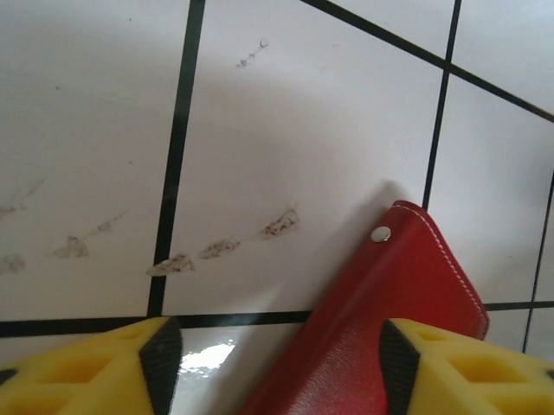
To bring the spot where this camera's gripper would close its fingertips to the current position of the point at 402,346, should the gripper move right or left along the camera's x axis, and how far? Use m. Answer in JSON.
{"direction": "right", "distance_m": 0.028}

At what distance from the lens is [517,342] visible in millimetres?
183

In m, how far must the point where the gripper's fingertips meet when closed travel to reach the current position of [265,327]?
0.015

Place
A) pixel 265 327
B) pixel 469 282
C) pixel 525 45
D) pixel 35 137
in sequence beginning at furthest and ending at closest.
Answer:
pixel 525 45 → pixel 469 282 → pixel 265 327 → pixel 35 137

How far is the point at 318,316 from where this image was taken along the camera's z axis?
111mm

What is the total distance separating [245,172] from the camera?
10.0 cm

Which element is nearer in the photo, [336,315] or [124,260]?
[124,260]

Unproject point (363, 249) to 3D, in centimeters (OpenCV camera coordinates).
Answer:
(3.1, 1.4, 11.9)

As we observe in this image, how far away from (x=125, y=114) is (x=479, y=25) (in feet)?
0.479

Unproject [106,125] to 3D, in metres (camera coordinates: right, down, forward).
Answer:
(-0.041, -0.020, 0.082)

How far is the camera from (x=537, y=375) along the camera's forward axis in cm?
6.1

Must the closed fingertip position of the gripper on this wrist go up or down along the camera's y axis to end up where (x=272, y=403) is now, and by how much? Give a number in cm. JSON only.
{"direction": "down", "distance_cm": 2.5}

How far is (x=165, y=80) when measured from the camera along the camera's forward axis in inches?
3.42

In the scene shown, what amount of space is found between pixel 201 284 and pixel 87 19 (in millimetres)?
71

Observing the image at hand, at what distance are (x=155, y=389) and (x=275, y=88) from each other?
0.085 m

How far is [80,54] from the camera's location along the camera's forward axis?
0.255ft

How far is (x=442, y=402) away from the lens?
0.197 feet

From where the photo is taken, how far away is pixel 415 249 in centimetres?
11.8

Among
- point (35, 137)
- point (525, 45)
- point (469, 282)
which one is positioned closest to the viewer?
point (35, 137)

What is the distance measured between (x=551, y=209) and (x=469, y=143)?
0.084 meters

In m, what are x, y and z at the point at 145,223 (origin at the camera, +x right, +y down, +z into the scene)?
(-0.033, 0.004, 0.088)

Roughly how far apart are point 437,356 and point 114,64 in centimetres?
9.7

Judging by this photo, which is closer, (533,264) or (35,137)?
(35,137)

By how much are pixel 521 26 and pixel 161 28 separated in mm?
163

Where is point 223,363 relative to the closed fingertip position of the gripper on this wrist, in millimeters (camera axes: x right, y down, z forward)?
(-17, 12, 9)

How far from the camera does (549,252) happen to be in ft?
0.622

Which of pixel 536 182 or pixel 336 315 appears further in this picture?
pixel 536 182
